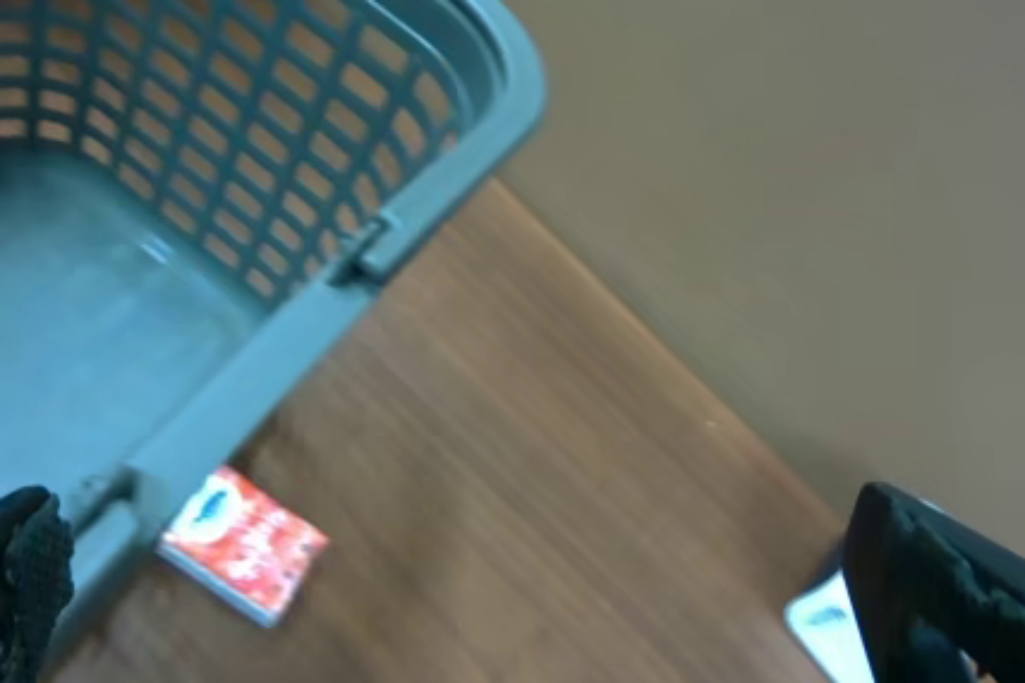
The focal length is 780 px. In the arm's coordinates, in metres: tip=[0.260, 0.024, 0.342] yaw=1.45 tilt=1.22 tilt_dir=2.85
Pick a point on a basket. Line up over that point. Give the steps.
Basket: pixel (108, 97)
Where the gripper would land: below the picture
Error right in the picture ~ -0.107 m
Error up in the picture ~ 0.338 m
Picture right, in the arm's axes = (cos(yaw), sin(yaw)) = (cos(1.45), sin(1.45)) = (0.121, 0.993)
Picture up, in the arm's axes = (-sin(yaw), cos(yaw)) = (-0.993, 0.121)
Move = error right * picture right + error up * picture up = -0.107 * (0.121, 0.993) + 0.338 * (-0.993, 0.121) = (-0.349, -0.065) m
Target = tip + move = (0.260, 0.024) + (-0.349, -0.065) = (-0.089, -0.041) m
Distance to move = sqrt((-0.349)**2 + (-0.065)**2) = 0.355 m
Already lined up (within 0.02 m)? 0.355 >= 0.02, so no
